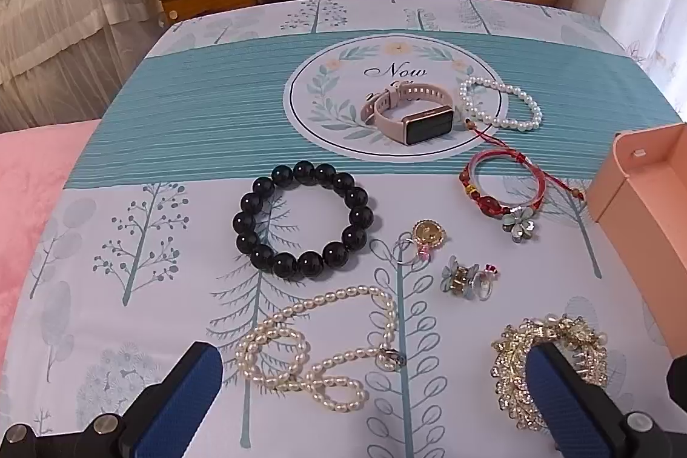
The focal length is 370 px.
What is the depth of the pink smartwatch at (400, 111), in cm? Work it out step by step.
Real span ≈ 7.1 cm
Edges: (363, 107), (453, 119)
Span in the image = √((453 - 363)² + (119 - 107)²) = 91 px
Distance from the camera = focal length × real span / span in the image = 370 × 7.1 / 91 = 28.9 cm
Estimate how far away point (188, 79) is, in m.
0.351
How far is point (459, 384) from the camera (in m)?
0.180
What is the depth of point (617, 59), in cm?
37.0
